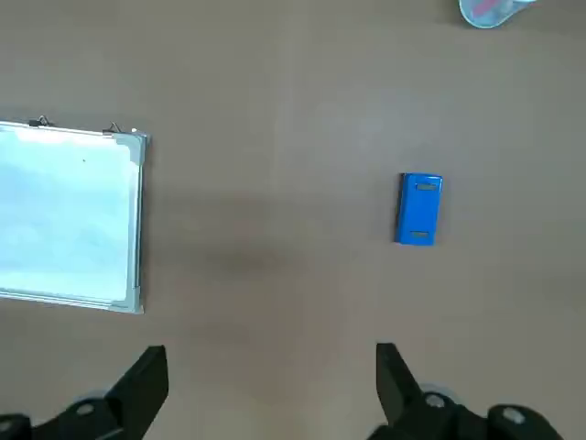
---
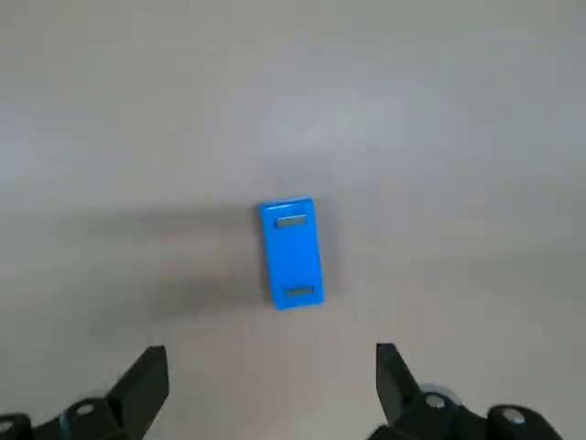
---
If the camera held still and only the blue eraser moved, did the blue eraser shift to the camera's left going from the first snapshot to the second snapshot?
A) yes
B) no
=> A)
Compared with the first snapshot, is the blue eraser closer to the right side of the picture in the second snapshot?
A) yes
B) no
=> B)
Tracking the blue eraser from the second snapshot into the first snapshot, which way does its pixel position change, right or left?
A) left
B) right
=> B)
